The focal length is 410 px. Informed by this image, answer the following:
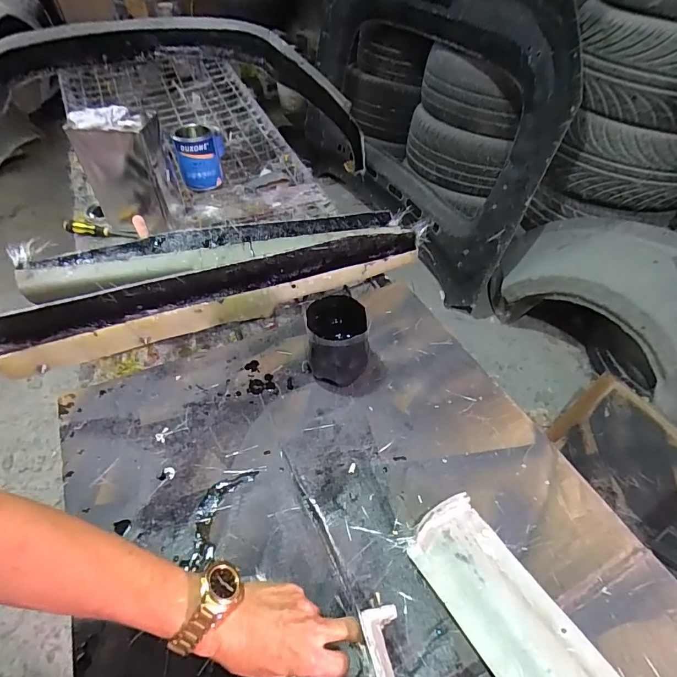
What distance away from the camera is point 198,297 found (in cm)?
74.4

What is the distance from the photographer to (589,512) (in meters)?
0.548

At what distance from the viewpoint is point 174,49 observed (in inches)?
65.08

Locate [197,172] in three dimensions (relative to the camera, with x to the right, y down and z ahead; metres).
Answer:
(-0.363, -0.429, 1.066)

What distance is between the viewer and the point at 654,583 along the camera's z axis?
1.616ft

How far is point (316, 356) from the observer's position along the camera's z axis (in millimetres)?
634

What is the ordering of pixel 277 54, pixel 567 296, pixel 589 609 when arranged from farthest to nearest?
pixel 277 54 > pixel 567 296 > pixel 589 609

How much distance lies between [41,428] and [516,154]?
75.81 inches

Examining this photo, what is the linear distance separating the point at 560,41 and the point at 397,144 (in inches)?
44.79

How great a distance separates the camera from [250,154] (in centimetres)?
125.0

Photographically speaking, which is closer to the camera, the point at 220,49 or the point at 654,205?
the point at 654,205

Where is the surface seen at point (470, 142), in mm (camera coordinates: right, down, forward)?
(561, -832, 1748)

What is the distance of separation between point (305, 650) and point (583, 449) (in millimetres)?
1203

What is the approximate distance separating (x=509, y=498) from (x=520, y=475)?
4.0 cm

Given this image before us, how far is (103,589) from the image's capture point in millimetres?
324

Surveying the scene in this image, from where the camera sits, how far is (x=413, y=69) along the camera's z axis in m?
2.172

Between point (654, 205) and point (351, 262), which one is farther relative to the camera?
point (654, 205)

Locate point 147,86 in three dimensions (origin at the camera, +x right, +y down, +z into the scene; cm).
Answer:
(-70.8, -93.7, 153.1)

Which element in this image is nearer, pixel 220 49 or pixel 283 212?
pixel 283 212

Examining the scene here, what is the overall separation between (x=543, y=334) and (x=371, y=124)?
56.32 inches

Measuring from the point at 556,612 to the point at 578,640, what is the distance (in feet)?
0.095

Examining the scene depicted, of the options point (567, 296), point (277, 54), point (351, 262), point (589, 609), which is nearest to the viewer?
point (589, 609)

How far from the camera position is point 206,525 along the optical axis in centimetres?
53.8
